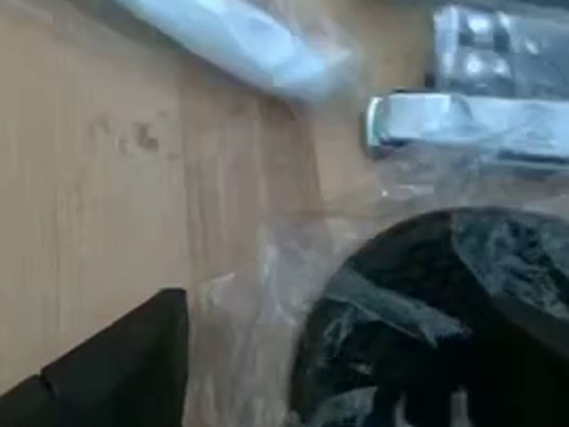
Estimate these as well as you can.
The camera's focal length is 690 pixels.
### Depth of the spot at pixel (470,305) from the viewer?
About 95 millimeters.

### What is the distance between the camera and the wrapped dark disc near (400,370)?
About 91 millimeters.

### Estimate the depth separation of the spot at pixel (413,108) relative to the spot at pixel (462,398).
About 21 millimeters.

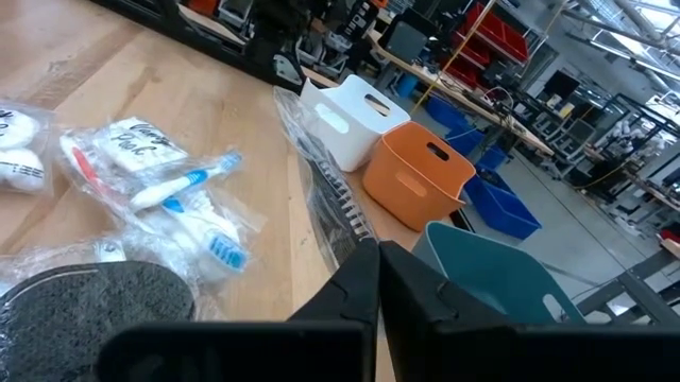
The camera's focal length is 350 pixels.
### Depth of the blue-and-white handle near (186,183) from the viewer?
About 292 millimeters.

### What is the distance between the camera and the spot at pixel (514,17)?
About 4698 millimeters.

